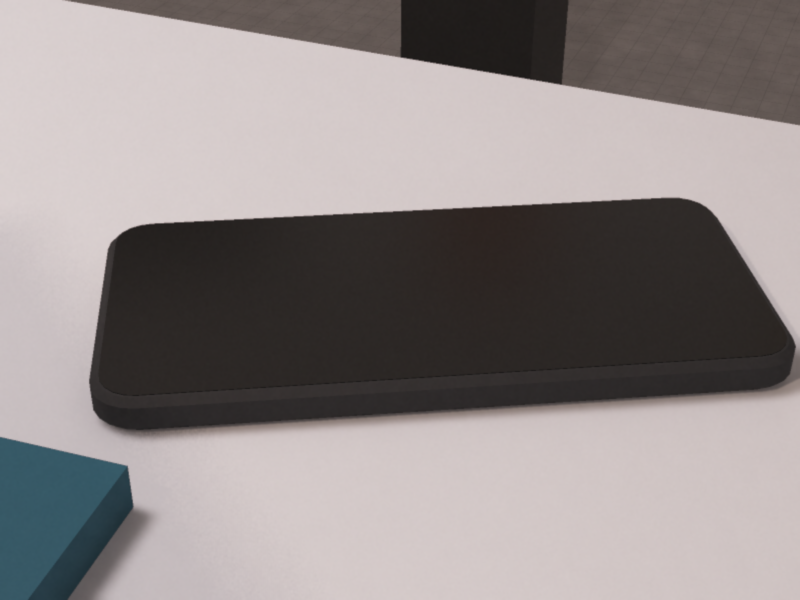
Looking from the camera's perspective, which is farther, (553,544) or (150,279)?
(150,279)

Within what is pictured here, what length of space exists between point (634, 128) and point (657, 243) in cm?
7.7

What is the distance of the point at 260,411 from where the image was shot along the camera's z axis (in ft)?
0.827

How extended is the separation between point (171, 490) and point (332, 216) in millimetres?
91

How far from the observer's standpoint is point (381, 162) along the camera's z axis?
347mm

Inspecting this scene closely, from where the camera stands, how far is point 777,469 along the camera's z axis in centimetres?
24.5

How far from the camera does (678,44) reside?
2375 millimetres

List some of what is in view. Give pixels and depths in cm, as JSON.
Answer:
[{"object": "phone", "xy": [427, 313], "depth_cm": 27.3}]

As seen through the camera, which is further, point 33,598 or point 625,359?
point 625,359

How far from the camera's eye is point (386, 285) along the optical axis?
0.925 ft

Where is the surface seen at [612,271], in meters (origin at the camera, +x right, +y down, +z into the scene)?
(0.047, -0.006, 0.287)

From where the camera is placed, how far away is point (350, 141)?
35.7 centimetres

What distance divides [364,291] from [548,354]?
0.044 m

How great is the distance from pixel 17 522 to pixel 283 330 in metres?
0.071

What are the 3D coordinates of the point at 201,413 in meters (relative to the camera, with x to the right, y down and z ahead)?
(-0.038, 0.022, 0.251)

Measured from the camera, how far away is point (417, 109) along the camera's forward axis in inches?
14.75

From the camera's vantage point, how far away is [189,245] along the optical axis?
29.5 cm

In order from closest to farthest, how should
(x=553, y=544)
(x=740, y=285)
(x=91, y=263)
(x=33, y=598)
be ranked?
(x=33, y=598) → (x=553, y=544) → (x=740, y=285) → (x=91, y=263)
